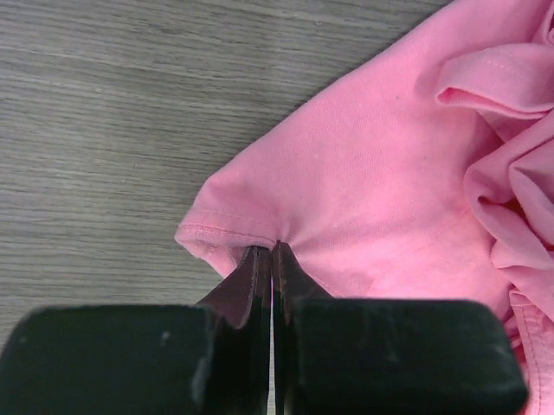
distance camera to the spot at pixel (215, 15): 12 centimeters
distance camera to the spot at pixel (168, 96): 13 centimeters
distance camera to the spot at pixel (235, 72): 13 centimeters
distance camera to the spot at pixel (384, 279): 17 centimeters
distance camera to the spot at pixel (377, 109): 14 centimeters
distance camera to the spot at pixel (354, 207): 15 centimeters
